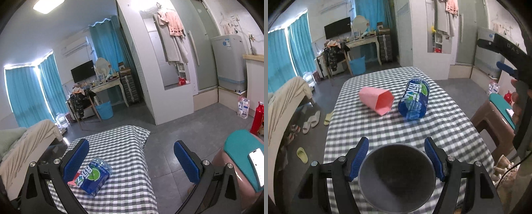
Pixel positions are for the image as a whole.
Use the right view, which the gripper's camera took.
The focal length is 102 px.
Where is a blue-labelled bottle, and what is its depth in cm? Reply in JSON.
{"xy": [414, 98], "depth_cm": 21.1}
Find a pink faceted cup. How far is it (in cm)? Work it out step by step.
Position in the image: (377, 100)
Edge pixels: (369, 108), (382, 89)
Apparent size = √((382 − 369)² + (108 − 89)²) = 23 px
Physical size ≈ 6.1 cm
Distance from the camera = focal length × physical size ÷ apparent size = 102 × 6.1 ÷ 23 = 27.1 cm
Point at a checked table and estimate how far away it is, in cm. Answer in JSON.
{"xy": [441, 132], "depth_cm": 21.8}
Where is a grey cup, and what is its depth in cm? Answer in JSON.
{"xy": [397, 177], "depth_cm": 9.2}
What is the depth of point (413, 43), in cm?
100.9
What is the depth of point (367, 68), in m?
2.048
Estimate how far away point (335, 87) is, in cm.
158.7
